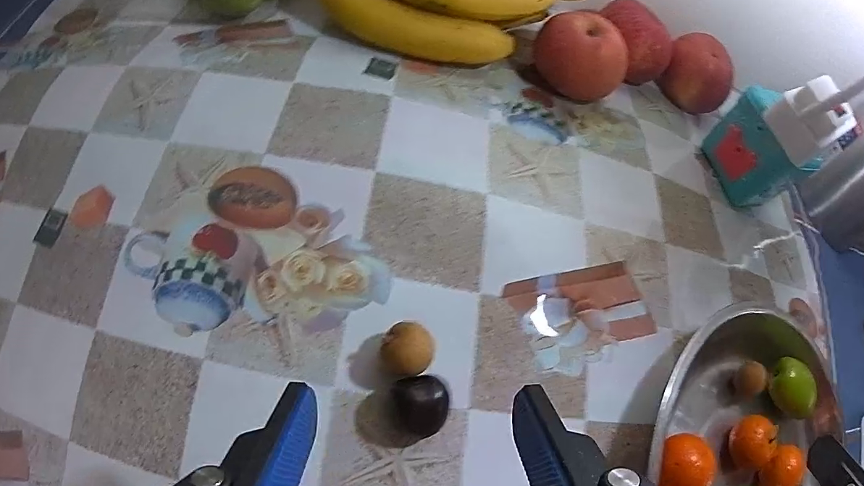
The true width of the dark cherry at (421, 400) is 2.4 cm.
Measured across, the small round brown fruit at (408, 345) comes to 2.4 cm.
